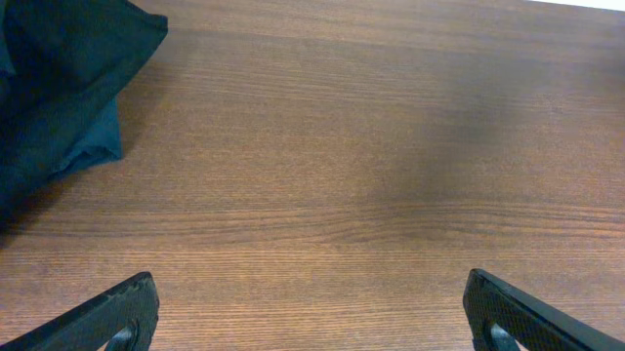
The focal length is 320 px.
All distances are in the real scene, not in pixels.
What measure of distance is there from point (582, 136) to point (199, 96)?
48.6cm

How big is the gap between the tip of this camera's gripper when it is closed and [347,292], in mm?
197

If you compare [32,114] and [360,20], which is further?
[360,20]

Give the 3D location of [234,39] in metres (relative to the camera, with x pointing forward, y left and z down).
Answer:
(0.396, 0.100, -0.172)

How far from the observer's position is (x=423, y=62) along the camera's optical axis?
0.430 metres

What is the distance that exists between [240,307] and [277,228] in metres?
0.074

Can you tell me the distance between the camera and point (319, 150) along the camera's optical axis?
340 mm

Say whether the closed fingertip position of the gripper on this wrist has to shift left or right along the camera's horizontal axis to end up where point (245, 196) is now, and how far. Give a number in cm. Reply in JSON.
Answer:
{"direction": "left", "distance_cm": 6.5}

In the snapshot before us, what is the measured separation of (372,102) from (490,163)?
0.510ft

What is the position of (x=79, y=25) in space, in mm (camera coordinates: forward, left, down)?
(289, 216, -139)

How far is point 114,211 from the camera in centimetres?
27.8

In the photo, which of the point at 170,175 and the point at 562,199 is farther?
the point at 562,199

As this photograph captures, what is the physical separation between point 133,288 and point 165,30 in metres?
0.322

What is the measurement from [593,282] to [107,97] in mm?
500

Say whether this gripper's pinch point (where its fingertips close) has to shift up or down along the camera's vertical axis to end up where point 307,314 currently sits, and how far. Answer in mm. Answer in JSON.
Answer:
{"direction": "down", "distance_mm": 82}

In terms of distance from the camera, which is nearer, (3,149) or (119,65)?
(3,149)

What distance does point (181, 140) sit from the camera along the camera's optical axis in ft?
1.049

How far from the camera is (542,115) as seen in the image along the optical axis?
0.421 metres

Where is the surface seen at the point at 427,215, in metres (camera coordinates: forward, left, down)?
(0.324, -0.115, 0.041)

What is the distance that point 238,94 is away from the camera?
358 millimetres

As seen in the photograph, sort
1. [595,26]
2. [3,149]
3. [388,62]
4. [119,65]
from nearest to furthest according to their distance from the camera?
[3,149]
[119,65]
[388,62]
[595,26]

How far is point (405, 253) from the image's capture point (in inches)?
11.89

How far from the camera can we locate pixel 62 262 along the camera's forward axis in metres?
0.253

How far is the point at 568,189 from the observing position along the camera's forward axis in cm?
36.9

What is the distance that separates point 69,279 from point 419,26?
0.511 m

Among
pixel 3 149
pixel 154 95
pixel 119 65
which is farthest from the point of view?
pixel 154 95

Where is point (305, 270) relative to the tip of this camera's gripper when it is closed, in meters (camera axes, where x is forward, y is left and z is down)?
(0.185, 0.007, 0.050)
